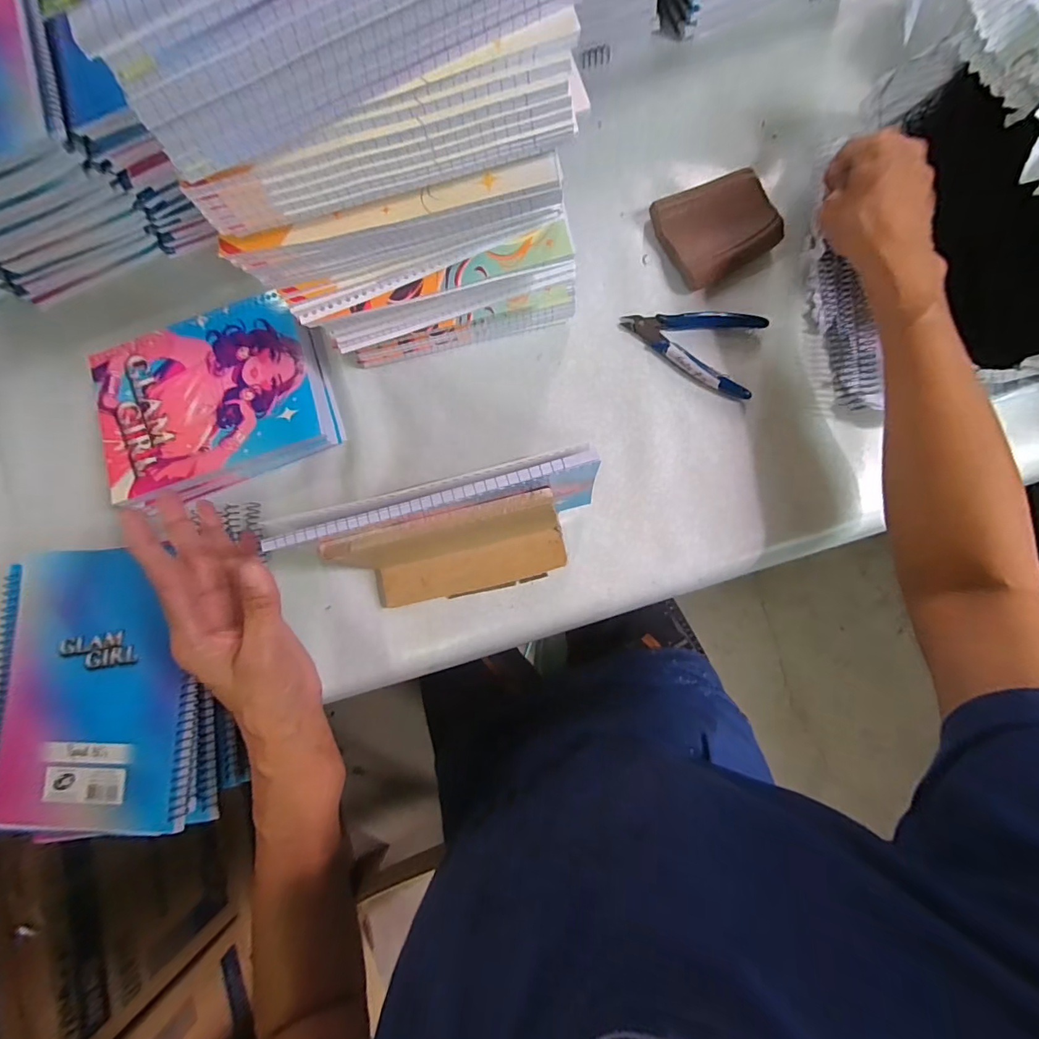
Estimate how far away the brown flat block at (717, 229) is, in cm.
41.6
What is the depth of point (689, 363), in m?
0.407
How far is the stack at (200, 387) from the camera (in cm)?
43.7
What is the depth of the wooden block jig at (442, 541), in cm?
36.2
